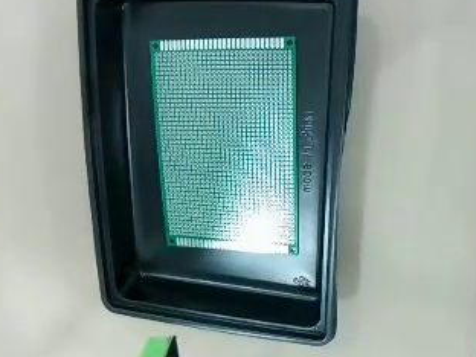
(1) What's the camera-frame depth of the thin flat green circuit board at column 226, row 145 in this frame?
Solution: 292 millimetres.
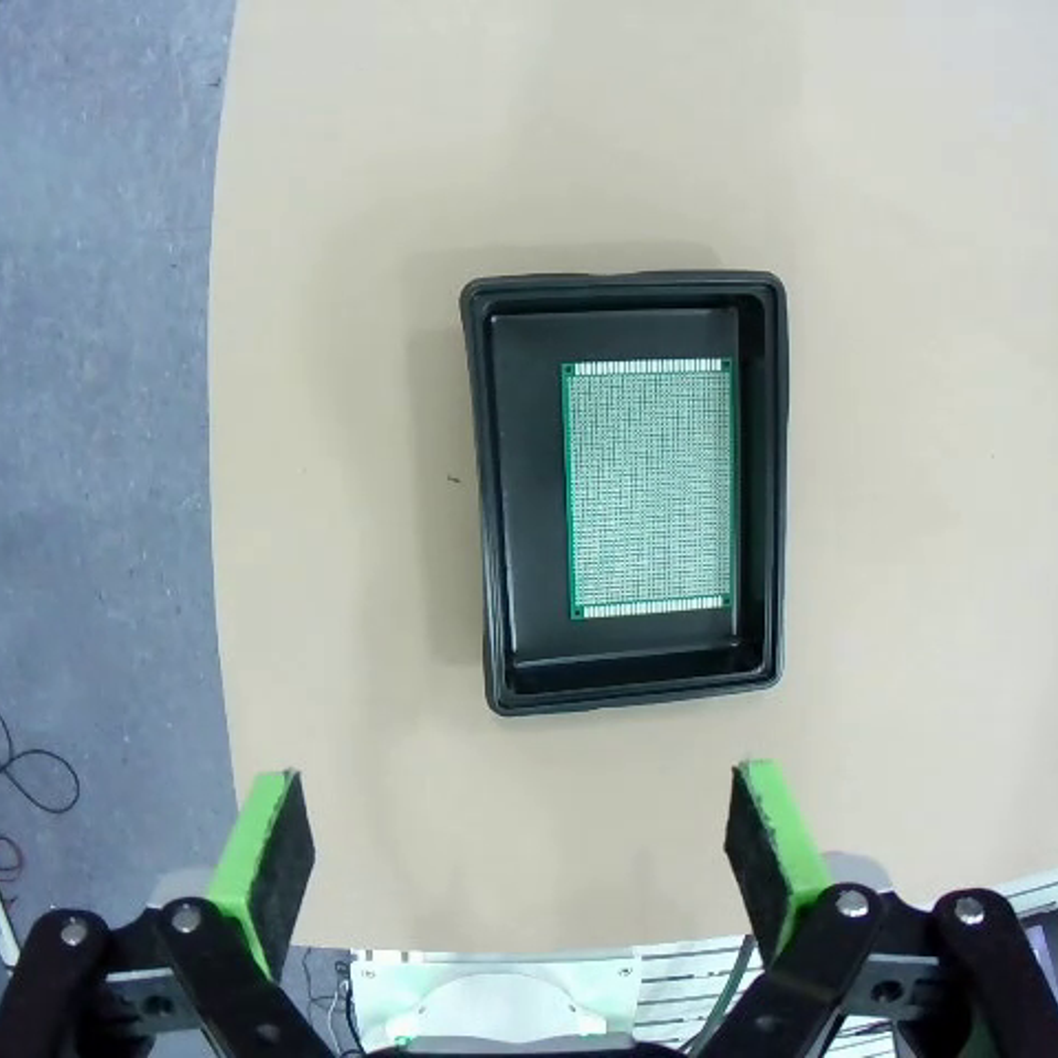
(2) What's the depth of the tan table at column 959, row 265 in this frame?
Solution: 349 millimetres.
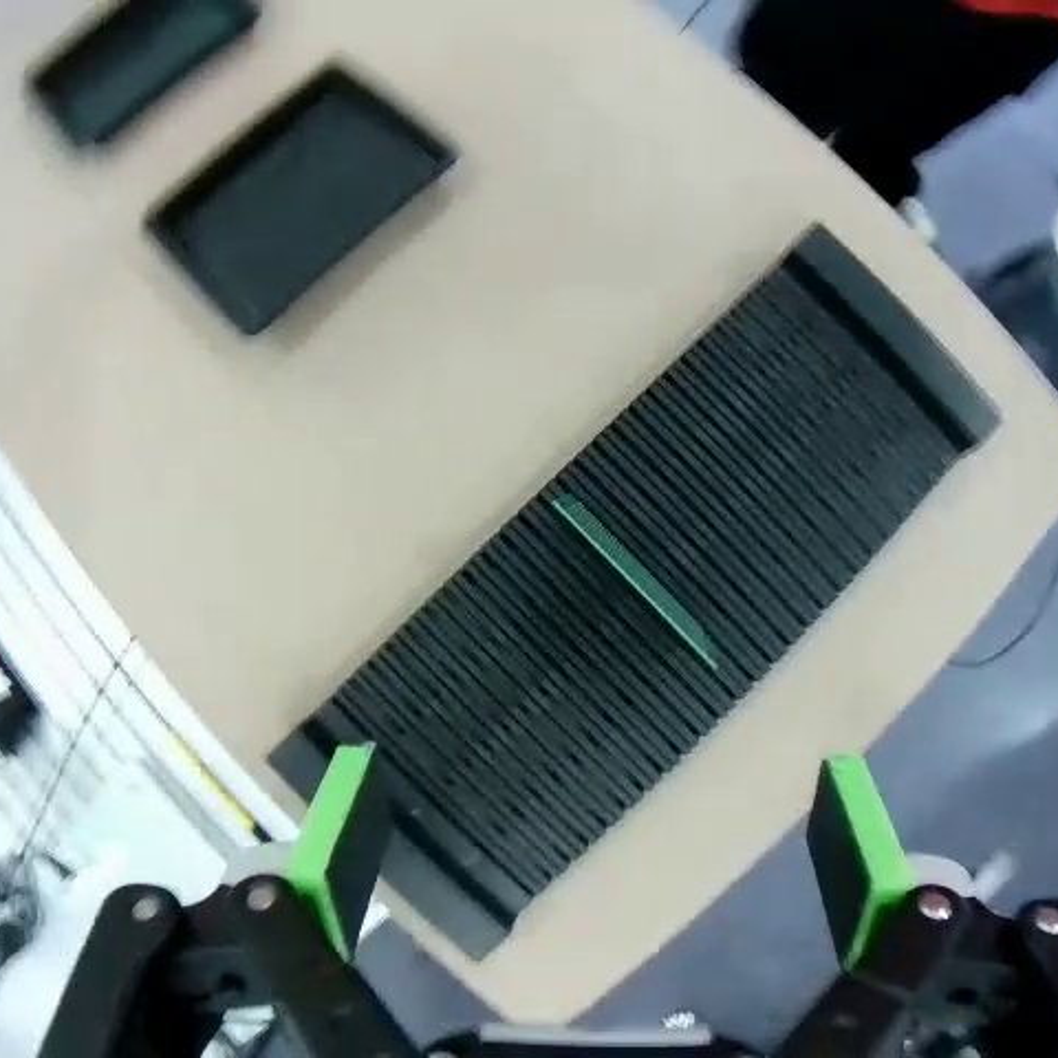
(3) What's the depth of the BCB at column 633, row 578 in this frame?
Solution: 469 millimetres.
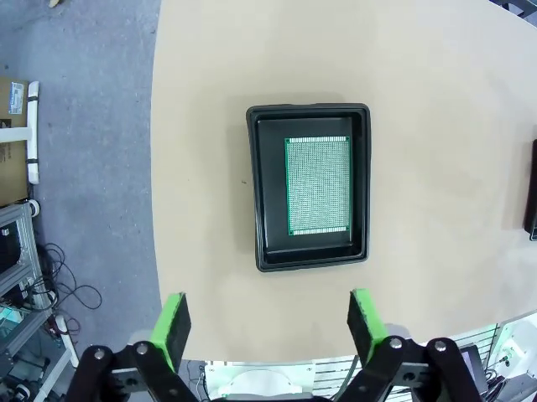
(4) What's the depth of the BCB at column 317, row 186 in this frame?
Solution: 361 millimetres.
